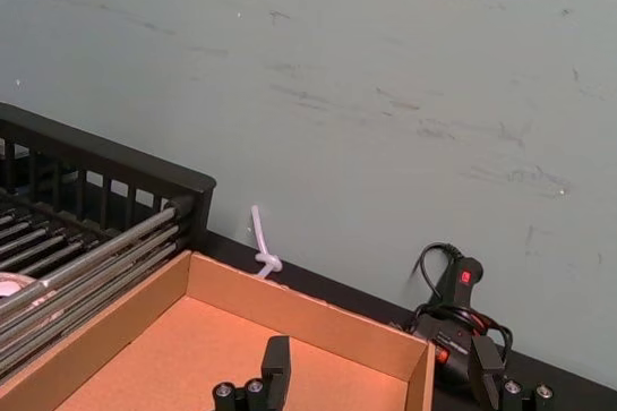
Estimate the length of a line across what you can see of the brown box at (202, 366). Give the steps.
True size ≈ 22.6 cm
Edge pixels: (28, 366), (433, 366)
Apparent size = 433 - 28 = 405 px
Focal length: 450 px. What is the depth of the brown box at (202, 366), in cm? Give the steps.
Depth = focal length · true size / apparent size = 450 · 22.6 / 405 = 25.1 cm
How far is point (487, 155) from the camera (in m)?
0.374
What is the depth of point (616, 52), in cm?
32.7
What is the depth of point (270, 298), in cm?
33.5
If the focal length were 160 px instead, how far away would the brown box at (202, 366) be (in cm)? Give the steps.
Depth = focal length · true size / apparent size = 160 · 22.6 / 405 = 8.9 cm
